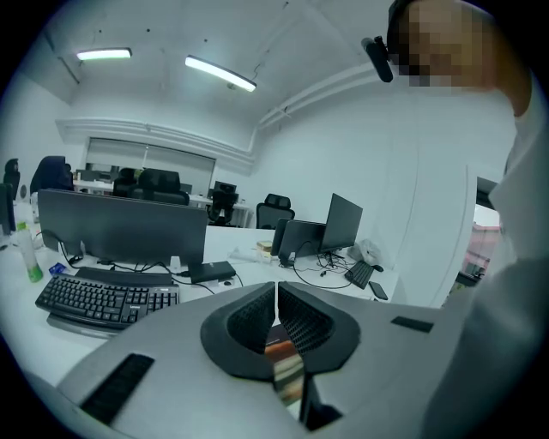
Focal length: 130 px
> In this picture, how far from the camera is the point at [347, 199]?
Approx. 143.0 centimetres
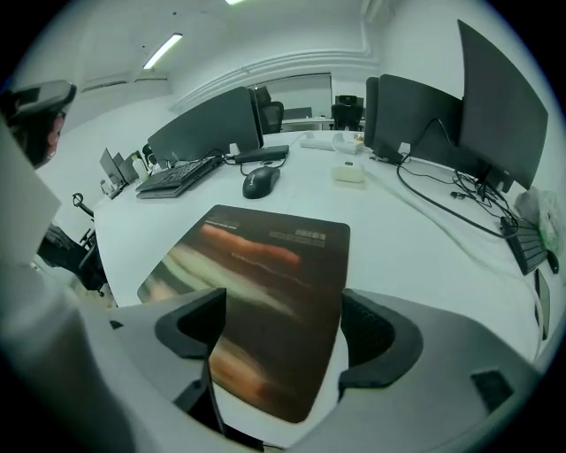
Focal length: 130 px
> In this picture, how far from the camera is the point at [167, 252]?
Approx. 17.1 centimetres
